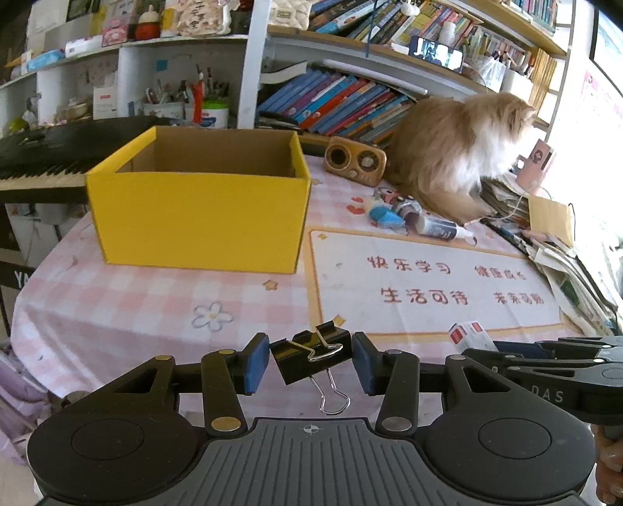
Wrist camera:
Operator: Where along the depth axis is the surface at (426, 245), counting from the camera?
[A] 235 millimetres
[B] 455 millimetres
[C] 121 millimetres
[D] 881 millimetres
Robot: [B]
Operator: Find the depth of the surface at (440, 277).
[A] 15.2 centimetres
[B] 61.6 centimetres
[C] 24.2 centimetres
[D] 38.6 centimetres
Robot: [D]
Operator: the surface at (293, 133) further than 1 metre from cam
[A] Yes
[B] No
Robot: [B]
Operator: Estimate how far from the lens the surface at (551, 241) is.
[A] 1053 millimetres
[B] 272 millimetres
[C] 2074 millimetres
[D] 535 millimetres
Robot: [D]
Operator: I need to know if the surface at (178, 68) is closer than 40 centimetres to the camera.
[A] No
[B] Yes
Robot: [A]
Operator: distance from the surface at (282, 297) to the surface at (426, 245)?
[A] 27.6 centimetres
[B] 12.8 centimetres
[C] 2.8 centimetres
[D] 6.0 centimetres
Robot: [A]
